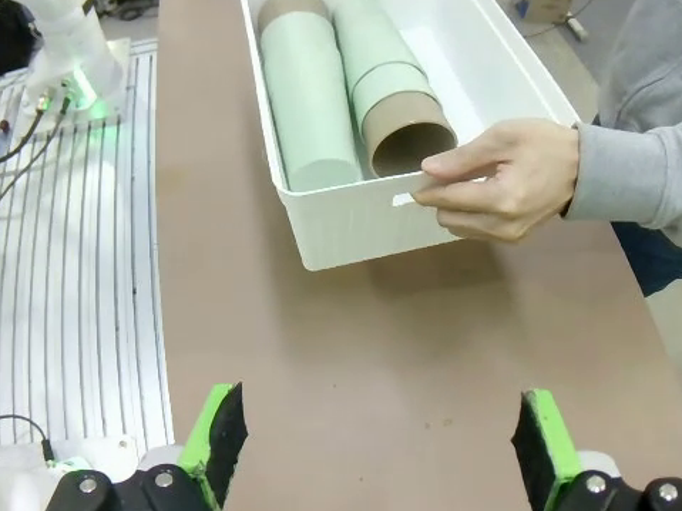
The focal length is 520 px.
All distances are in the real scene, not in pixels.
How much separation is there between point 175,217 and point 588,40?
99.30 inches

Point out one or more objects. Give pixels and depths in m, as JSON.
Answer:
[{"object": "cups", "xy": [341, 81], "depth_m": 0.505}, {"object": "basket", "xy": [511, 59], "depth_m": 0.476}]

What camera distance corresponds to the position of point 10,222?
0.78m

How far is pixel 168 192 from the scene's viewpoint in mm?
648

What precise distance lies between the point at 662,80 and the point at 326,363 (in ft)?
1.88

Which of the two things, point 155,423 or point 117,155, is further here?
point 117,155

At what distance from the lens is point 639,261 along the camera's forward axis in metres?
0.74

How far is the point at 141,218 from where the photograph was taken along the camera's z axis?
2.584 ft

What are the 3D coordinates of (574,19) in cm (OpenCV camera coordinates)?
(126.8, -127.7, 236.3)

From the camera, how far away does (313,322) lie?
1.880 ft

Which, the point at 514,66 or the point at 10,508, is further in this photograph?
the point at 514,66

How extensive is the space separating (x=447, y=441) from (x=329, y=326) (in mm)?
183

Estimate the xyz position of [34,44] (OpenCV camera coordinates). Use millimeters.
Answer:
(-1463, -989, 1977)

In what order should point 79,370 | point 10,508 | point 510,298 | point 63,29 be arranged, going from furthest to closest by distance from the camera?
1. point 63,29
2. point 79,370
3. point 510,298
4. point 10,508

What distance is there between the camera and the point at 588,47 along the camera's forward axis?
229.0 cm

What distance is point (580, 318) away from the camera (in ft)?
1.92

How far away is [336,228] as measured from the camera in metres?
0.42

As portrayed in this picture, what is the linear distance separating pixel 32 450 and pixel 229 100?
0.60m
